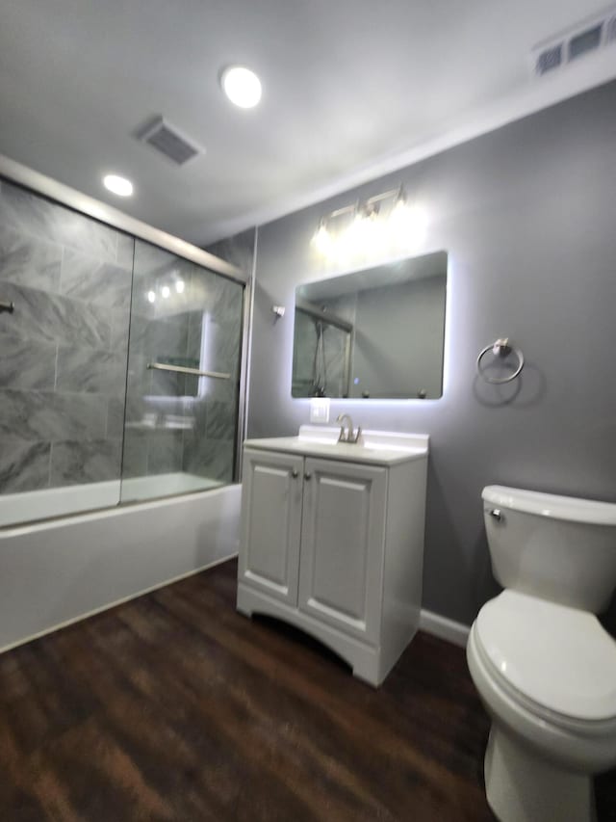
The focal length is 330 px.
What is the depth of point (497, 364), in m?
1.371
